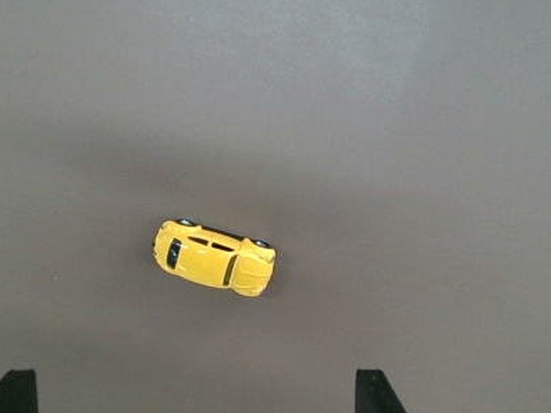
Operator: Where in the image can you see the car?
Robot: <216, 257>
